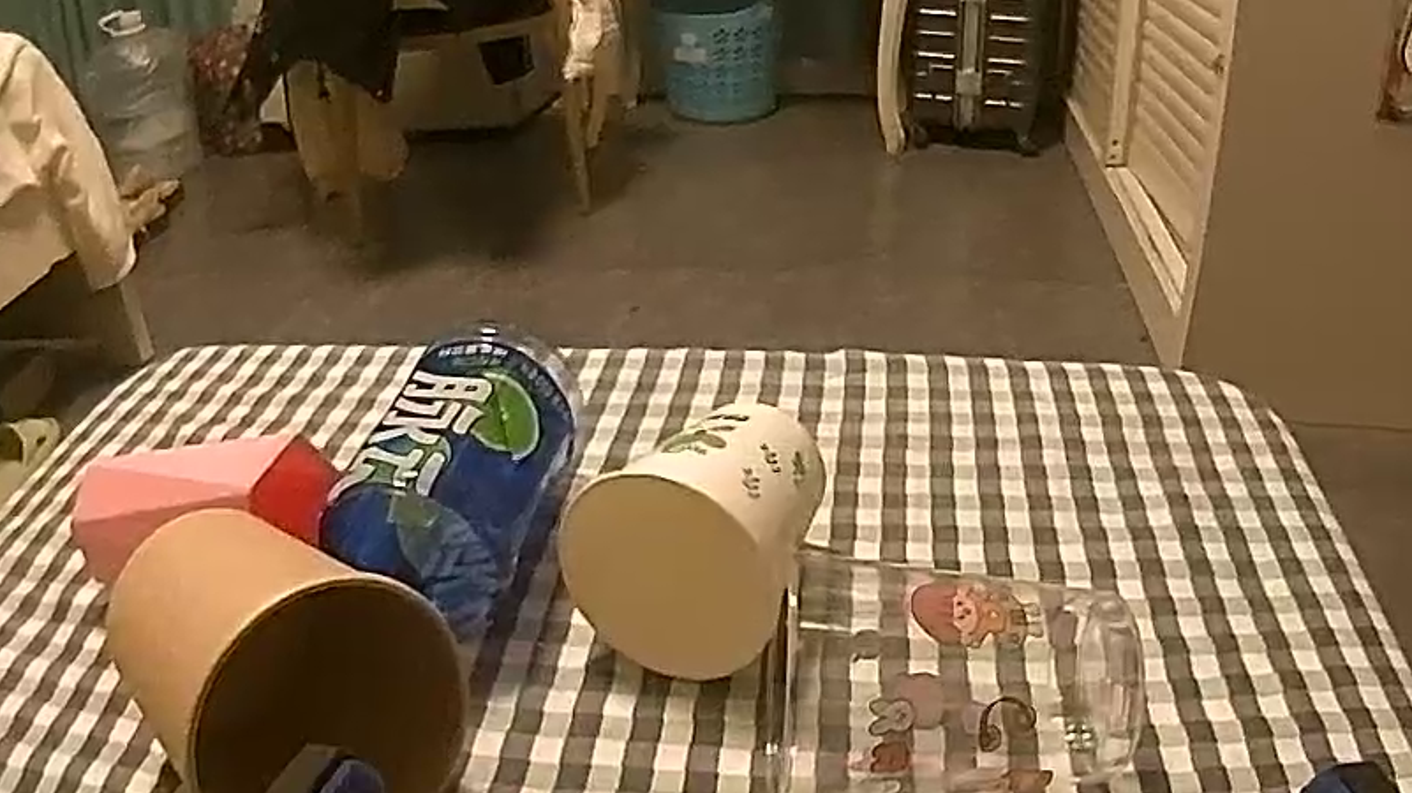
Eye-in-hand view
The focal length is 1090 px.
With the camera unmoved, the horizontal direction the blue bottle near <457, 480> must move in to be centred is right.
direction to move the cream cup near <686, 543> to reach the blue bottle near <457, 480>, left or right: left
